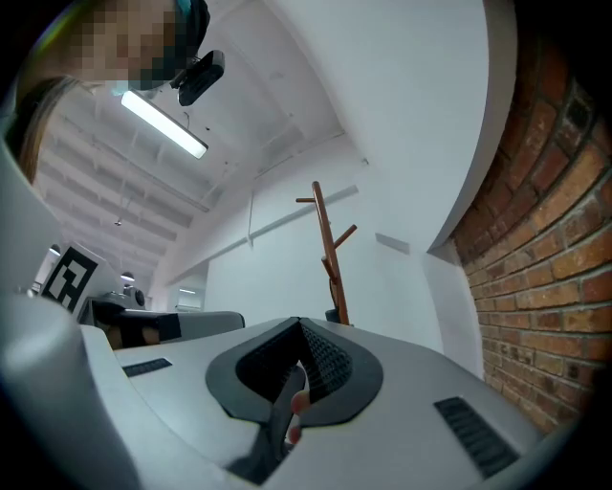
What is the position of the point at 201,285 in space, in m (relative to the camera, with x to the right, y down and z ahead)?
(-2.279, 0.908, 2.670)

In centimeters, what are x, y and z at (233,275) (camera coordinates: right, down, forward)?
(-78.5, 33.9, 145.1)

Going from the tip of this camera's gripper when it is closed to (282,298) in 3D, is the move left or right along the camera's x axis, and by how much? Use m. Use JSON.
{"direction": "left", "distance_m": 0.176}

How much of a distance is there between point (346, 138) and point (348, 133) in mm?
95

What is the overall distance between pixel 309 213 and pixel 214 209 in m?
2.060

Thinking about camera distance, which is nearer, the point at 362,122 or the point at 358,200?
the point at 362,122

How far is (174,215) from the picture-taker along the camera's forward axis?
257.2cm

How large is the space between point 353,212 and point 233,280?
1.336 meters

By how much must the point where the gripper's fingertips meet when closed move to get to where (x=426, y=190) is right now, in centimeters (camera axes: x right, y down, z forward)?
(45.5, -25.1, 32.6)

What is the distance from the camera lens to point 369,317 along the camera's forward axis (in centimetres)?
74.2

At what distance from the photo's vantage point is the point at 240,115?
1.263m

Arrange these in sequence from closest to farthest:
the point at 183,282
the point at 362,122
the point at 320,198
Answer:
the point at 320,198 → the point at 362,122 → the point at 183,282

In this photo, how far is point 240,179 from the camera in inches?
82.23

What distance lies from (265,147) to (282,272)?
1661mm

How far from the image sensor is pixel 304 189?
1355 millimetres

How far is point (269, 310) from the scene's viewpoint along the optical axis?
107.3 cm

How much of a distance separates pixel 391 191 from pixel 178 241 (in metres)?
4.491

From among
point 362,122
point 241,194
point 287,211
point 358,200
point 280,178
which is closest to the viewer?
point 362,122

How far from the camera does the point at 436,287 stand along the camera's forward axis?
1.726 ft

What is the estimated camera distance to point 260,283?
1222 millimetres

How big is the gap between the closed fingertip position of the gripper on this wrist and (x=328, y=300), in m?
0.864

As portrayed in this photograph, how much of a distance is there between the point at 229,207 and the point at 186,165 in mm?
1026

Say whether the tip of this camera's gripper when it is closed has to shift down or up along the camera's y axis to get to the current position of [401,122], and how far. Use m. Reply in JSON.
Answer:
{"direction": "up", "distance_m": 0.489}

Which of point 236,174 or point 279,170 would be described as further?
point 236,174

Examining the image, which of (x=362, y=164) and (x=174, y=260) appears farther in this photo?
(x=174, y=260)

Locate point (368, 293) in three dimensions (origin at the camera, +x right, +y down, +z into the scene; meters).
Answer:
(0.372, 0.296, 0.799)

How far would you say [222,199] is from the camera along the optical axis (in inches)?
91.94
